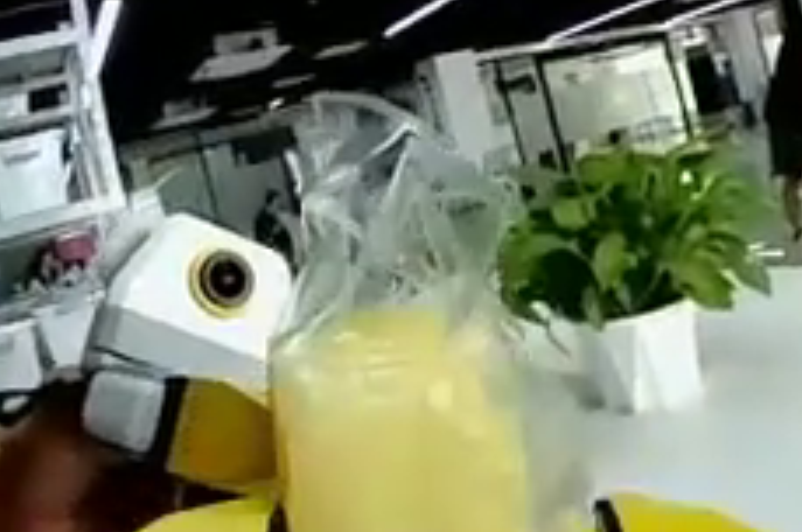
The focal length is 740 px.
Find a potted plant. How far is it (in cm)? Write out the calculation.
Position in the image: (632, 243)
Edges: (580, 327), (736, 171)
Span in the image = √((736 − 580)² + (327 − 171)²) = 221 px
True span ≈ 26.0 cm
Distance = focal length × true span ÷ span in the image = 740 × 26.0 ÷ 221 = 87.1 cm
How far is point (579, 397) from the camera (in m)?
0.960
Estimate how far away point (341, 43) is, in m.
5.995
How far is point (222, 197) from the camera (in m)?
5.646
